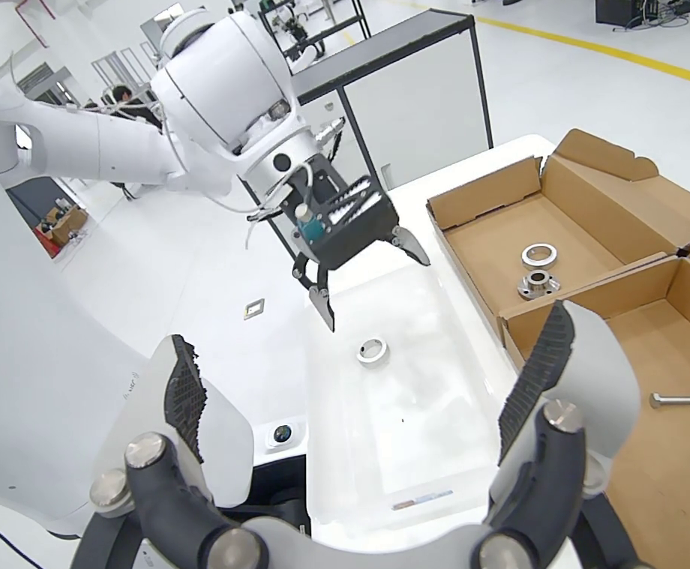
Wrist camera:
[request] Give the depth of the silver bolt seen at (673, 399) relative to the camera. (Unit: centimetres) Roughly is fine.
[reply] 32
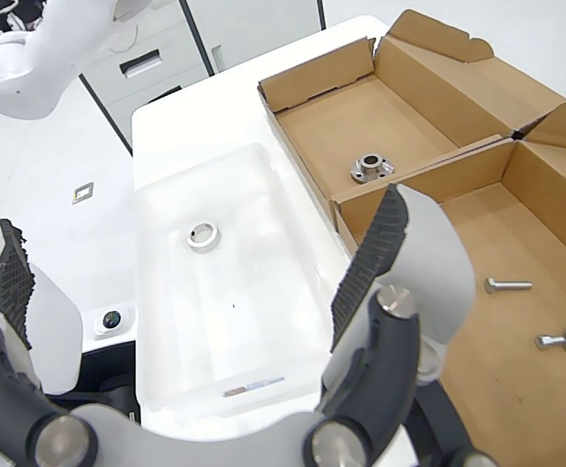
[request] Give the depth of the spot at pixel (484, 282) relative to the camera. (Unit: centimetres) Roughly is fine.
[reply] 43
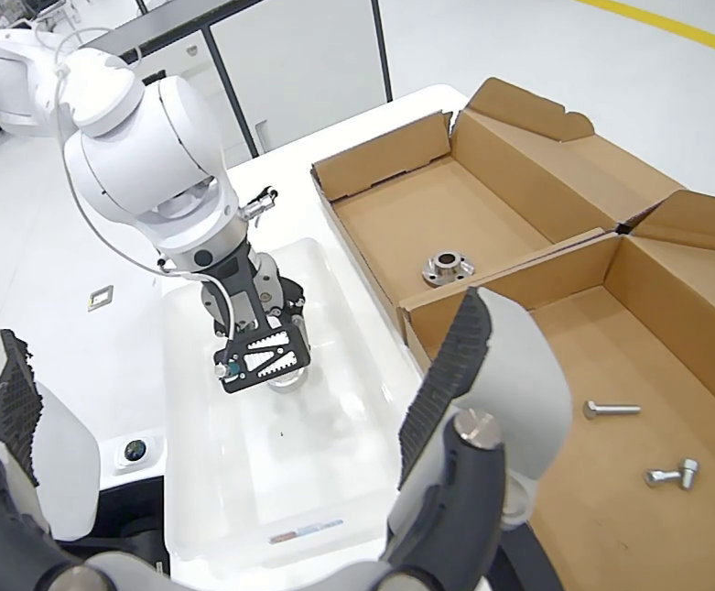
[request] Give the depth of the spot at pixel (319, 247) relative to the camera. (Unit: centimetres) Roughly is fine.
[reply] 57
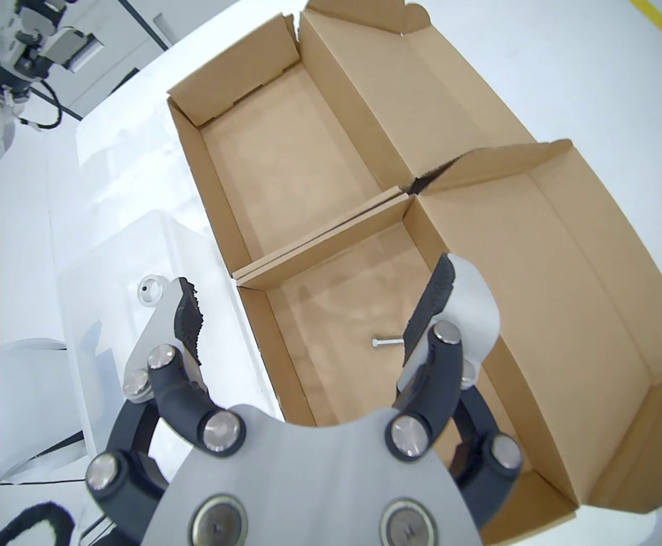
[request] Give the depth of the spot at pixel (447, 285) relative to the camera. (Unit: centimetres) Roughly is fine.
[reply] 9
